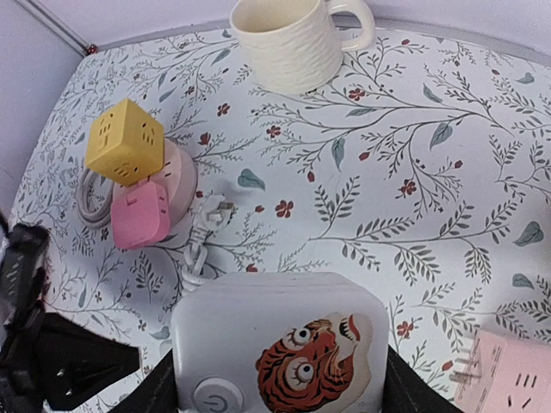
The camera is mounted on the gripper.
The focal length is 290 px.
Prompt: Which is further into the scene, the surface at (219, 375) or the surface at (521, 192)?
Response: The surface at (521, 192).

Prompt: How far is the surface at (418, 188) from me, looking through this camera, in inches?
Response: 8.8in.

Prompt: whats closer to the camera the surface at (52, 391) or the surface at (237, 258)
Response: The surface at (52, 391).

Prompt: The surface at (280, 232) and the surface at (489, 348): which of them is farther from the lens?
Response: The surface at (280, 232).

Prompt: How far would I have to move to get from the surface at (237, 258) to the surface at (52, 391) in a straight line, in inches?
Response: 7.7in.

